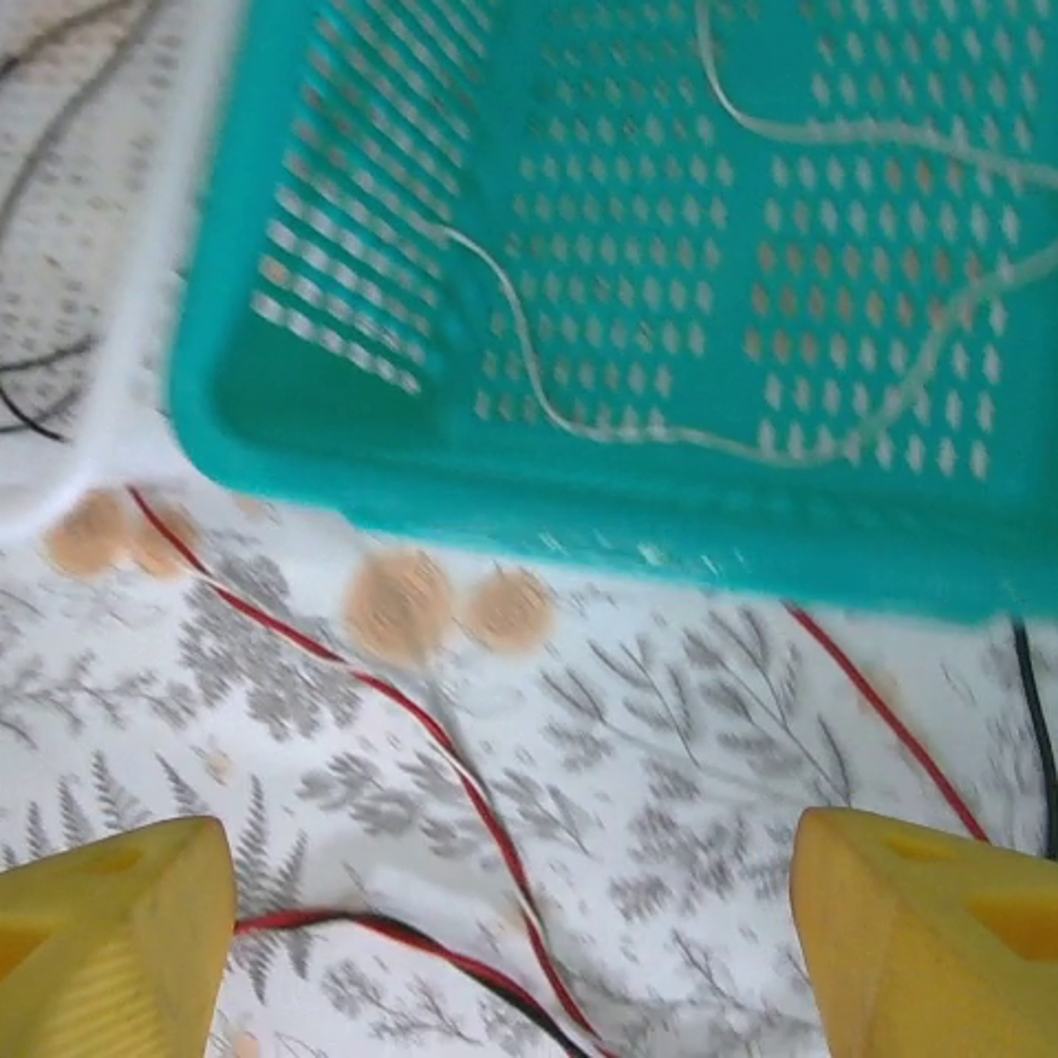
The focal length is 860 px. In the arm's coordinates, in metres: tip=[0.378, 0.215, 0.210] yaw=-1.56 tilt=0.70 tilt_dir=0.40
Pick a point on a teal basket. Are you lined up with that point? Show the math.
Teal basket: pixel (724, 281)
Where the gripper would land if lowered straight down: (693, 751)
Gap right in the image ~ 0.021 m
Gap up in the image ~ 0.154 m
Image right, in the arm's axes = (cos(yaw), sin(yaw)) = (cos(-1.56), sin(-1.56)) = (0.011, -1.000)
Image up, in the arm's axes = (-sin(yaw), cos(yaw)) = (1.000, 0.011)
Move = gap right * image right + gap up * image up = 0.021 * (0.011, -1.000) + 0.154 * (1.000, 0.011) = (0.154, -0.019) m
New position = tip + move = (0.378, 0.215) + (0.154, -0.019) = (0.532, 0.196) m
Length of the move = sqrt(0.154**2 + (-0.019)**2) = 0.155 m
Lined up (within 0.02 m)? 0.155 >= 0.02, so no
